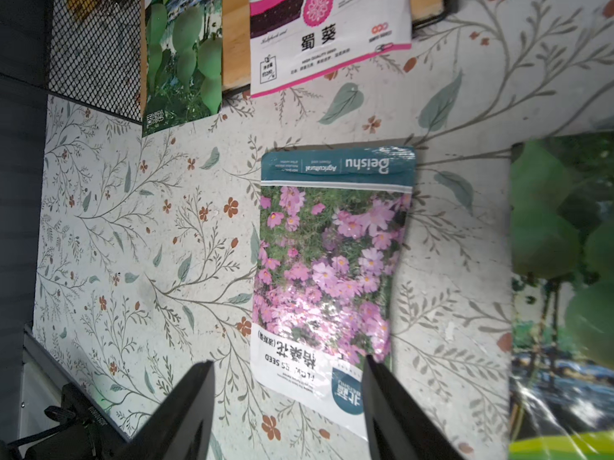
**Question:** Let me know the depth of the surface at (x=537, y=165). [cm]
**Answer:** 14.3 cm.

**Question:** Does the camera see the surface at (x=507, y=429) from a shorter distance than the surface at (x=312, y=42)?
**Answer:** Yes.

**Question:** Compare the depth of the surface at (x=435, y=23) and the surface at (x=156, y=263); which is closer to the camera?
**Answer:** The surface at (x=435, y=23).

